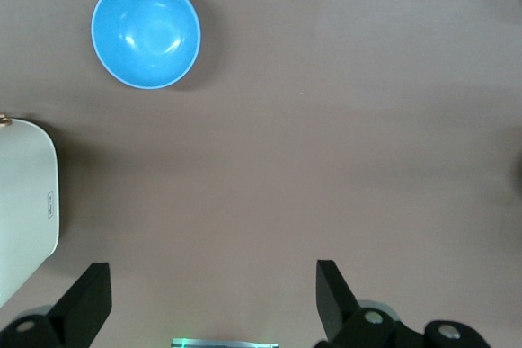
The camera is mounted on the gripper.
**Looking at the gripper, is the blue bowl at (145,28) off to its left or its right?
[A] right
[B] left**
B

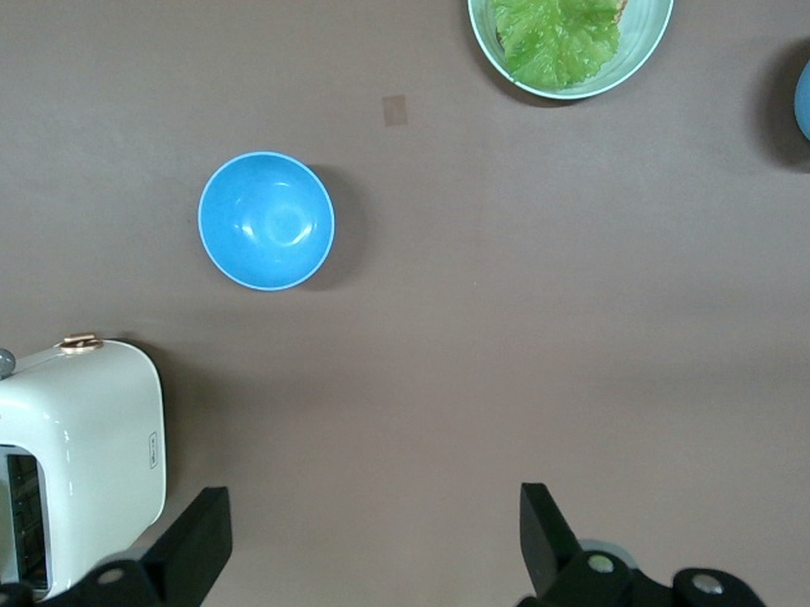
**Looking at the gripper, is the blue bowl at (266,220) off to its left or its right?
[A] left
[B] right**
A

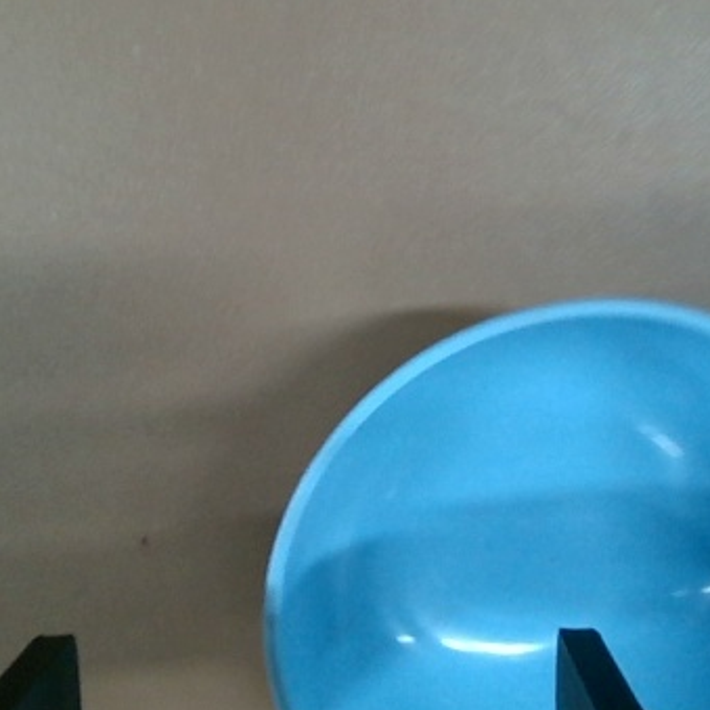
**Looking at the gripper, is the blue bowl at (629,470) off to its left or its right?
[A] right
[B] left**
A

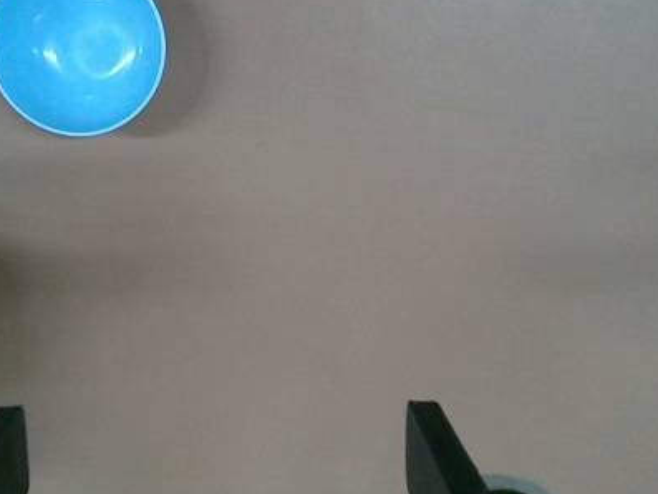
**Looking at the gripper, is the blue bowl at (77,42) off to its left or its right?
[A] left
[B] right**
A

